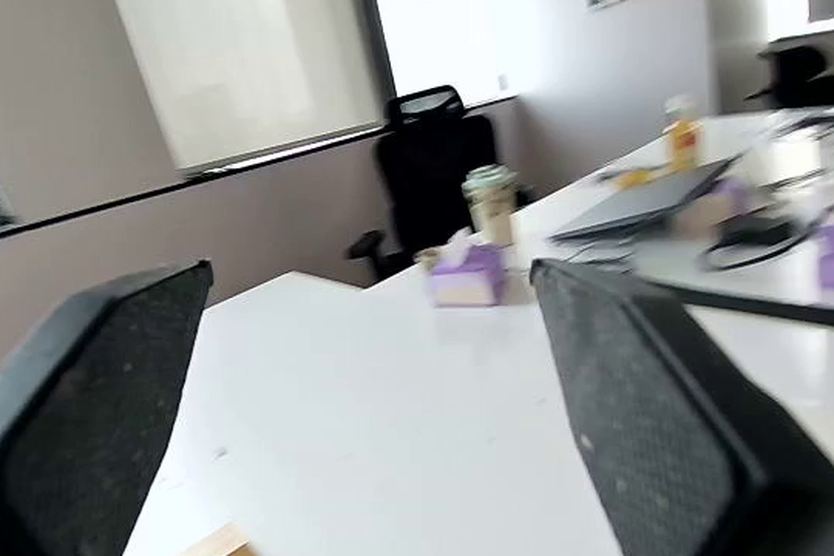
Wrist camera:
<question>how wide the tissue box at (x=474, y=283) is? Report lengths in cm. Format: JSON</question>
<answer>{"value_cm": 11.4}</answer>
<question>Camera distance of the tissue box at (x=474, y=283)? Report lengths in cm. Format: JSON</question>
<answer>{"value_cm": 68.7}</answer>
